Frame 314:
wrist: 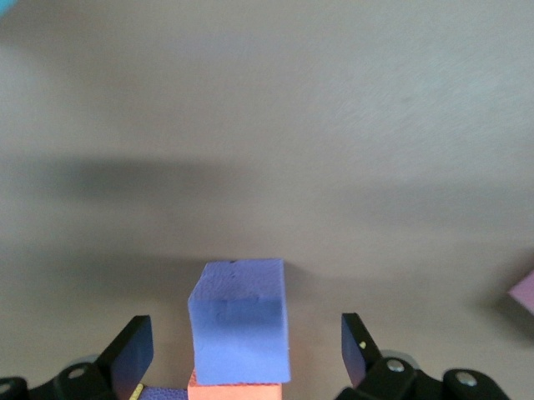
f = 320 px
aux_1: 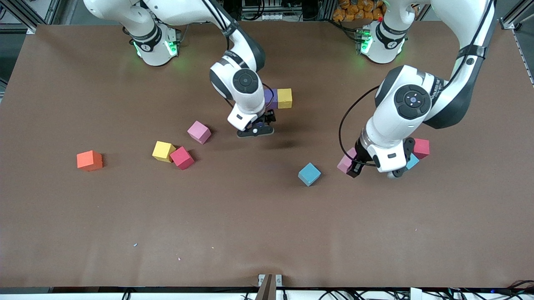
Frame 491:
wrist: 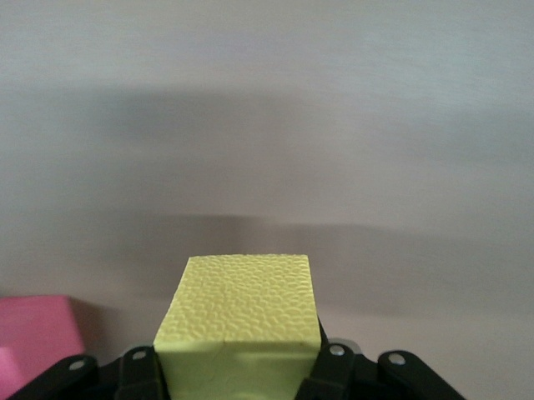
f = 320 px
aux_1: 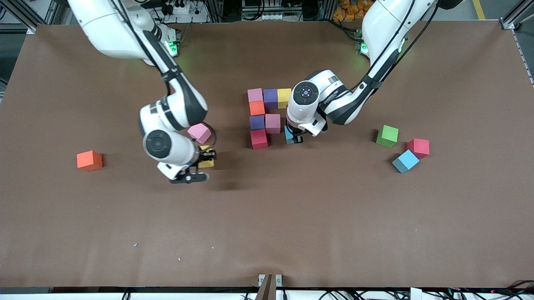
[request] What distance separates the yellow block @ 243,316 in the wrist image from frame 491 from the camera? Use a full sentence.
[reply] Measured from the camera, the yellow block @ 243,316 in the wrist image from frame 491 is 11.8 cm away.
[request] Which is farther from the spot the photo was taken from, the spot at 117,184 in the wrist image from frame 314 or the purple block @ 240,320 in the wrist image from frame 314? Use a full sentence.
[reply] Of the two, the spot at 117,184 in the wrist image from frame 314 and the purple block @ 240,320 in the wrist image from frame 314, the farther is the spot at 117,184 in the wrist image from frame 314.
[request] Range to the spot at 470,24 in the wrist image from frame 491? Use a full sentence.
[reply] The spot at 470,24 in the wrist image from frame 491 is at a depth of 18.5 cm.
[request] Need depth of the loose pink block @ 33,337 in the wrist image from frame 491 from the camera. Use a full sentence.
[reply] The camera sees the loose pink block @ 33,337 in the wrist image from frame 491 at a depth of 23.6 cm.
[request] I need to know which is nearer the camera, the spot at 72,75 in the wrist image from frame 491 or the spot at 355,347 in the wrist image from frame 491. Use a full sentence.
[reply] Of the two, the spot at 72,75 in the wrist image from frame 491 and the spot at 355,347 in the wrist image from frame 491, the one nearest the camera is the spot at 72,75 in the wrist image from frame 491.
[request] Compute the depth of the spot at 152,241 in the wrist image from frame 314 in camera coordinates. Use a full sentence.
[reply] The camera sees the spot at 152,241 in the wrist image from frame 314 at a depth of 24.3 cm.
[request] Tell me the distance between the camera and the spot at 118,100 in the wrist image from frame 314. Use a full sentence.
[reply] The estimated depth of the spot at 118,100 in the wrist image from frame 314 from the camera is 22.3 cm.
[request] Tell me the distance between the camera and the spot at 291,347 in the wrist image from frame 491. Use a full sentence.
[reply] The estimated depth of the spot at 291,347 in the wrist image from frame 491 from the camera is 10.7 cm.
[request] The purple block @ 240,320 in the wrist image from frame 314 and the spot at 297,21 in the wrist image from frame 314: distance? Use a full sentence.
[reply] A string stretched from the purple block @ 240,320 in the wrist image from frame 314 to the spot at 297,21 in the wrist image from frame 314 would measure 19.0 cm.
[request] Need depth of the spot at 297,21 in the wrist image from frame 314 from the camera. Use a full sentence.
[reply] From where the picture was taken, the spot at 297,21 in the wrist image from frame 314 is about 20.9 cm away.
